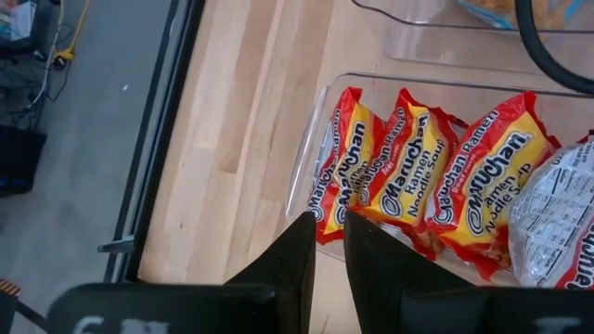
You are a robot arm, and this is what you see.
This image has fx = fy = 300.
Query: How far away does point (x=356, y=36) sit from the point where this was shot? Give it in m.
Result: 0.380m, roughly.
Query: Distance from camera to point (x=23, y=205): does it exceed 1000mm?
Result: yes
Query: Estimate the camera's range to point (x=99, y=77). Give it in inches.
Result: 77.8in, roughly.
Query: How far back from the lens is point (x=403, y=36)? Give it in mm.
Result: Maybe 355mm.
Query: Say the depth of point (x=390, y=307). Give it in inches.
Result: Roughly 2.5in from the viewpoint.
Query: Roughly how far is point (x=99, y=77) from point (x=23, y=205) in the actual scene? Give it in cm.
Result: Just about 104.5cm.
